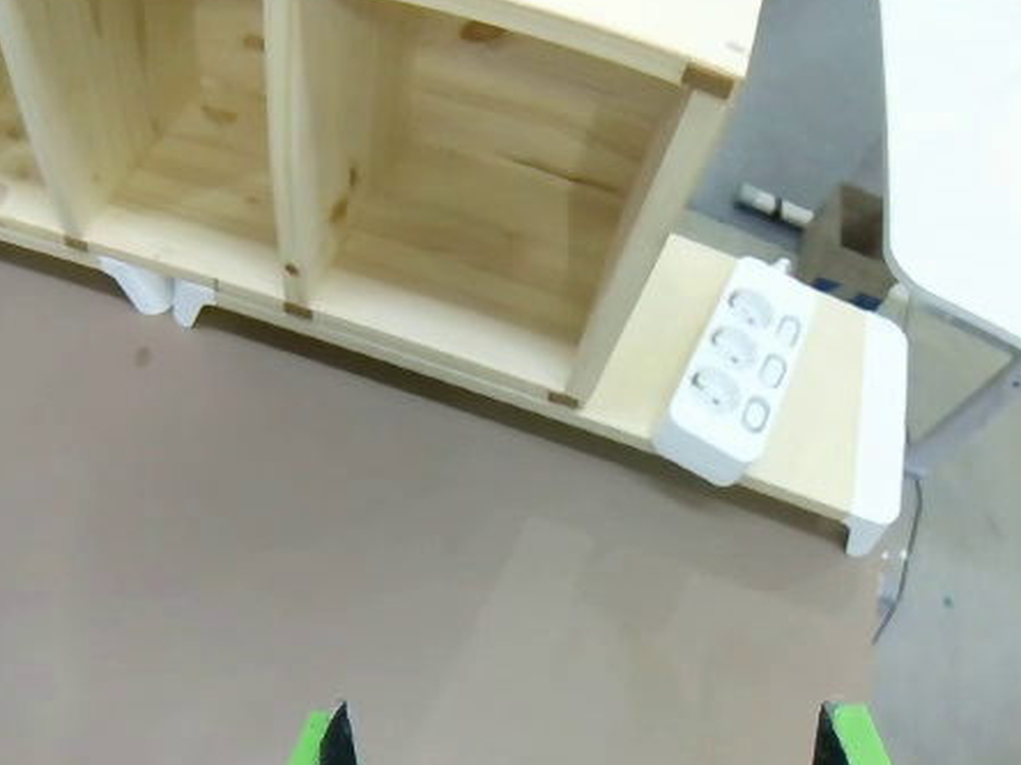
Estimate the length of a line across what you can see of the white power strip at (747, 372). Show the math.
Real size: about 6.9 cm
Edge pixels: (695, 347), (784, 390)
Size in the image = sqrt((784 - 695)^2 + (390 - 347)^2) = 99 px
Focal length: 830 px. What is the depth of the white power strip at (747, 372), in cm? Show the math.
Distance from the camera = focal length * real size / size in the image = 830 * 6.9 / 99 = 57.8 cm
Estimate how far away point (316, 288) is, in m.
0.522
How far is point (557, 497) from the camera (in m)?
0.591
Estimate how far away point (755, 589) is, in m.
0.598
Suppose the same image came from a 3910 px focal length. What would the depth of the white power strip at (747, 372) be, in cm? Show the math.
Distance from the camera = focal length * real size / size in the image = 3910 * 6.9 / 99 = 272.5 cm
